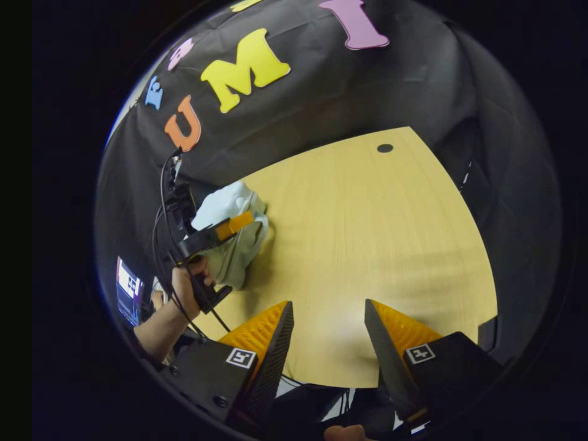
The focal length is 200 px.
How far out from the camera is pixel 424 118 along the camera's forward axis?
0.472 meters

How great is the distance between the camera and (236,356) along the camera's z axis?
7.2 centimetres

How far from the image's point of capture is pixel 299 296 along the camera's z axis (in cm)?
35.2

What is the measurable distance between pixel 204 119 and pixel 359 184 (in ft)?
2.495

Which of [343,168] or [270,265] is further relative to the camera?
[343,168]

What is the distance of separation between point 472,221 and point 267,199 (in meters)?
0.590

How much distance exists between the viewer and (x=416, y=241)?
294 millimetres

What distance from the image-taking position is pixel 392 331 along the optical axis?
90 millimetres

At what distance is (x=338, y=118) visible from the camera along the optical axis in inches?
23.05

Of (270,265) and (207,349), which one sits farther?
(270,265)

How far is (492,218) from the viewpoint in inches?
21.16

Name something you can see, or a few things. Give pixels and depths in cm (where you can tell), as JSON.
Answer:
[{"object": "bare table", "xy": [362, 233], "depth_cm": 36.9}, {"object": "lit screen", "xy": [128, 288]}]

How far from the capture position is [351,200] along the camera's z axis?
44.5cm

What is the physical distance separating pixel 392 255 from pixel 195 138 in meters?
1.002

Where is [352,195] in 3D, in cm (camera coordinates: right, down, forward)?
(14.2, -7.2, 45.6)

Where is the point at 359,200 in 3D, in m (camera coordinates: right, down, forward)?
(0.153, -0.054, 0.431)

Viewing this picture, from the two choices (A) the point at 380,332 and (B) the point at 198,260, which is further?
(B) the point at 198,260

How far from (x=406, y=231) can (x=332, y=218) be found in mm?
172
